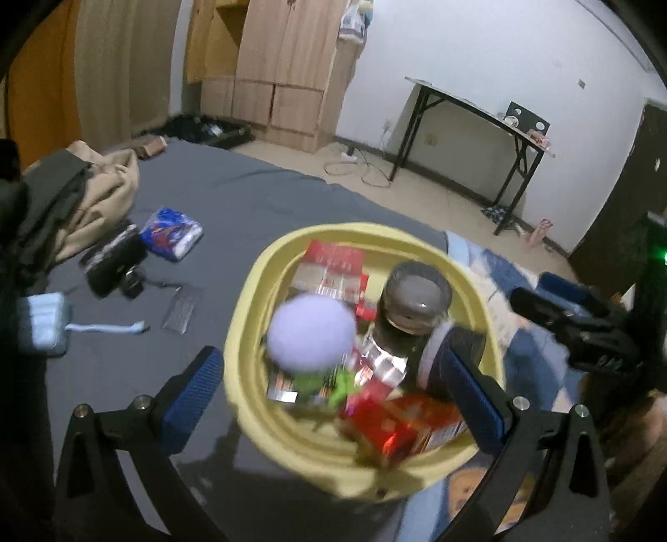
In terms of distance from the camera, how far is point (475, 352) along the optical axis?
0.182 meters

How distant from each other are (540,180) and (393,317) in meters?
2.173

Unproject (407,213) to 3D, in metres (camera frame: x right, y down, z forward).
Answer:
(0.427, -0.357, 1.351)

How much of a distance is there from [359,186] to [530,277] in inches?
47.73

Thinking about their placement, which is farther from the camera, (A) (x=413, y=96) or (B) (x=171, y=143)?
(A) (x=413, y=96)

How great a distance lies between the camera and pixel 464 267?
0.333 meters

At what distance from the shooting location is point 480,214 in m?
1.627

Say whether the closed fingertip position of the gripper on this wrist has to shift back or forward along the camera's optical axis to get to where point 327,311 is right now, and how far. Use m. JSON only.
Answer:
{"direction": "forward", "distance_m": 0.039}

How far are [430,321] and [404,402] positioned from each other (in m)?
0.073

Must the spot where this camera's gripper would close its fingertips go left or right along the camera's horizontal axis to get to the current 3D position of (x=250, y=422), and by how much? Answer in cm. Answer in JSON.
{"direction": "left", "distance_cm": 5.4}

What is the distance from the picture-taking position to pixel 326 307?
0.562 ft

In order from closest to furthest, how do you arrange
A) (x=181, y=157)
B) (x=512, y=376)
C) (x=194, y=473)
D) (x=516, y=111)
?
(x=194, y=473)
(x=512, y=376)
(x=181, y=157)
(x=516, y=111)

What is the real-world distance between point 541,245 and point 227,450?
2.434m

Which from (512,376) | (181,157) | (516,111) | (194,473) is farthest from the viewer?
(516,111)

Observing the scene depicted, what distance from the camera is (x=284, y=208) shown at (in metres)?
0.345

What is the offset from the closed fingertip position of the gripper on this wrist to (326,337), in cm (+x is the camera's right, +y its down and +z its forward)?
(-0.2, 0.3, 2.8)

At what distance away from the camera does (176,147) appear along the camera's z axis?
403 mm

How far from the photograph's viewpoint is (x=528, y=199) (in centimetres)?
156.8

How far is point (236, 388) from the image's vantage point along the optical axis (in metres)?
0.160

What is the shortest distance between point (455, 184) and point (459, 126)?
469mm

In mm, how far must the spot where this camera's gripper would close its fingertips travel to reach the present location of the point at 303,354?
26

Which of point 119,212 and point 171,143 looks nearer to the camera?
point 119,212

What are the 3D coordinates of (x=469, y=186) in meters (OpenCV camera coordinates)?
(1.104, -0.728, 1.728)

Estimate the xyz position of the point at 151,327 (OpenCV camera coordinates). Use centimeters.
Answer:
(-17.1, 4.7, 19.9)

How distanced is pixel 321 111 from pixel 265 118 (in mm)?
414

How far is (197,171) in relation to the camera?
361 millimetres

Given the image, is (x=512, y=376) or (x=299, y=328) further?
(x=512, y=376)
